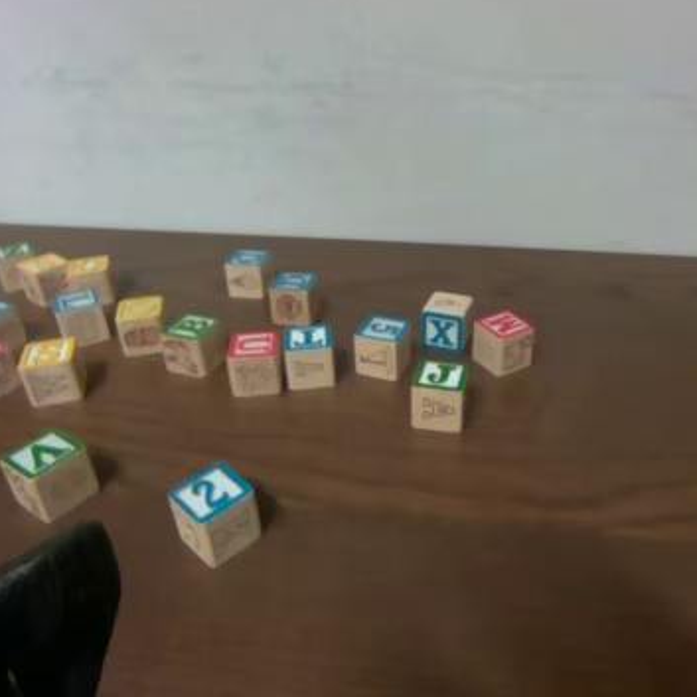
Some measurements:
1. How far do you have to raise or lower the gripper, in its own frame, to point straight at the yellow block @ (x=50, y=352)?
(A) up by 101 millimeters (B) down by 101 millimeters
B
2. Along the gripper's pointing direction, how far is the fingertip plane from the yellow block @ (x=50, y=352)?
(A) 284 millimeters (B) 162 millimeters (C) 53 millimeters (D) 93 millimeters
A
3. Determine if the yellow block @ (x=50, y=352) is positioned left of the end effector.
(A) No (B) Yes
B
